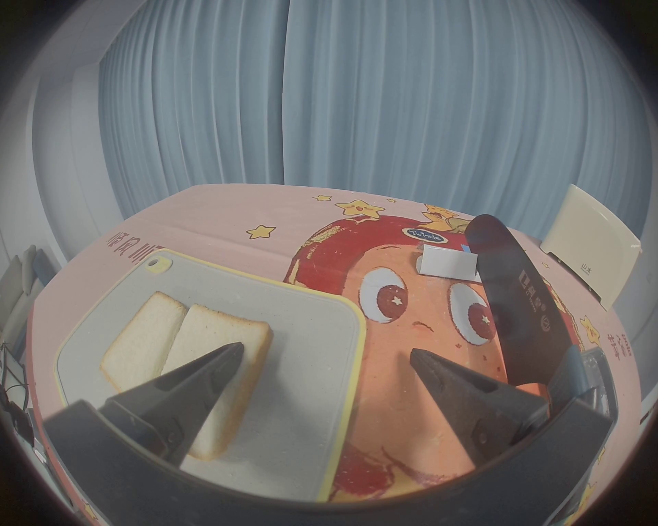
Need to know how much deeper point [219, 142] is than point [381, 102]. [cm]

28.4

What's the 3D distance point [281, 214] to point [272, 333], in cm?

20.0

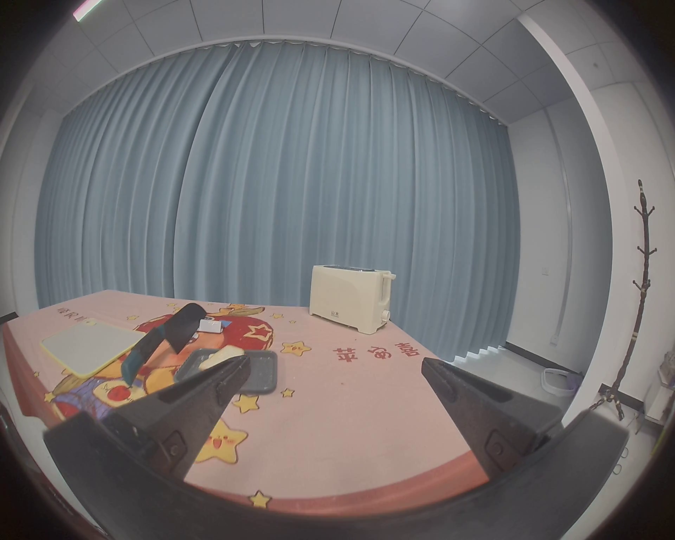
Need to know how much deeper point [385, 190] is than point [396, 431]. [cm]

99.3

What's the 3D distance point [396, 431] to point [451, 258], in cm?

146.7

